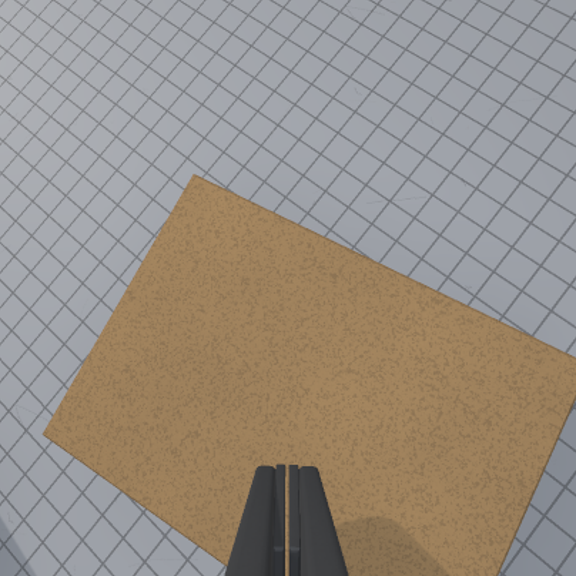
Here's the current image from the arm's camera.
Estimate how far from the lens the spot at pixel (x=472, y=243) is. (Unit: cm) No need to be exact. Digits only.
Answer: 17
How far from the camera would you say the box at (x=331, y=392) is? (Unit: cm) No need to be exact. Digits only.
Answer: 14
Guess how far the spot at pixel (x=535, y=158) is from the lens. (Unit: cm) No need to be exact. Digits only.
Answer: 17
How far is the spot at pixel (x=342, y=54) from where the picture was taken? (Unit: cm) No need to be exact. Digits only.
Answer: 19
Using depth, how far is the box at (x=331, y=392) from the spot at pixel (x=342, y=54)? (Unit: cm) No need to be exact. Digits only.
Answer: 14
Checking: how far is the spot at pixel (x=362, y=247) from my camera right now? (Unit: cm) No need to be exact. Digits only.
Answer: 18
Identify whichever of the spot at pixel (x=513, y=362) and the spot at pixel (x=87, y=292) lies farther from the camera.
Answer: spot at pixel (x=87, y=292)
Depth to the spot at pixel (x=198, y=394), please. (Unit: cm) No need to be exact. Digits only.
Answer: 15
